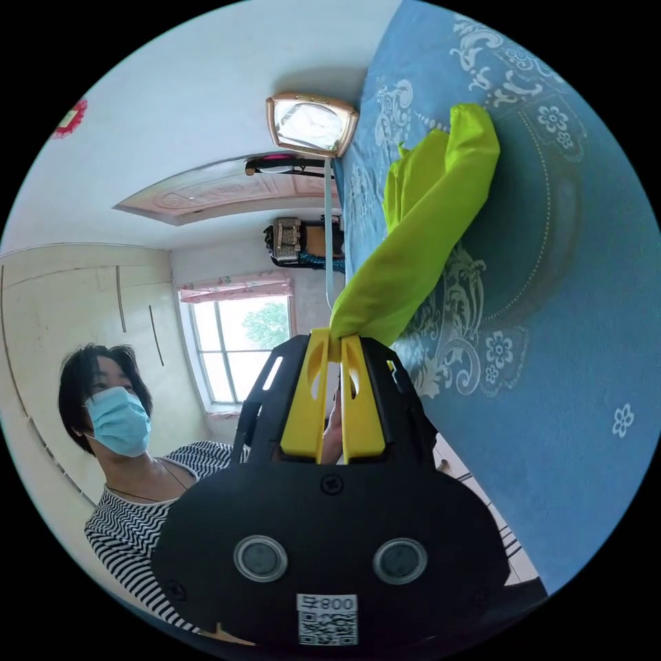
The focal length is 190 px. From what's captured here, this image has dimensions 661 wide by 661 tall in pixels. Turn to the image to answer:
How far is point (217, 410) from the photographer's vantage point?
12.736ft

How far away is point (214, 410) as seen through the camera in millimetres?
3874

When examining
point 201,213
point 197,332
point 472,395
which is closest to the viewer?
point 472,395

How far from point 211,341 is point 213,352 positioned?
0.245 m

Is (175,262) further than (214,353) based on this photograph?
No

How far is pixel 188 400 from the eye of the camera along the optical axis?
3.431m

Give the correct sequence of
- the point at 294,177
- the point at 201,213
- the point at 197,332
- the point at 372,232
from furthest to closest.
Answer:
the point at 197,332, the point at 201,213, the point at 294,177, the point at 372,232

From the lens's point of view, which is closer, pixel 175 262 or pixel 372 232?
pixel 372 232

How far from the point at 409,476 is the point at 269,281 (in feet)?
11.100

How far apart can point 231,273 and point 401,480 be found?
364.8cm

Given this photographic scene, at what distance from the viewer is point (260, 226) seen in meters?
2.404

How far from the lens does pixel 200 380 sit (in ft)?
12.094

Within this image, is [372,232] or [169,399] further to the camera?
[169,399]

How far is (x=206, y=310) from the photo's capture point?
3.373 meters

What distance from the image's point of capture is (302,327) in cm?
356.7

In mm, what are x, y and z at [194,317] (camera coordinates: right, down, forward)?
(-2862, -379, 3386)

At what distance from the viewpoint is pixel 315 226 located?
92.70 inches

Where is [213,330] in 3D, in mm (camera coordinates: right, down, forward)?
(-2468, -95, 3534)

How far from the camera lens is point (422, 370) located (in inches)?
13.31

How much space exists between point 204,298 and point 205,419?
300.0 cm

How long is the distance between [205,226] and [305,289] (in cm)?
190.1

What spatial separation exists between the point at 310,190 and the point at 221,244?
6.864ft

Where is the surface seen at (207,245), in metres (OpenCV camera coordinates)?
(-2.228, -1.597, 2.792)
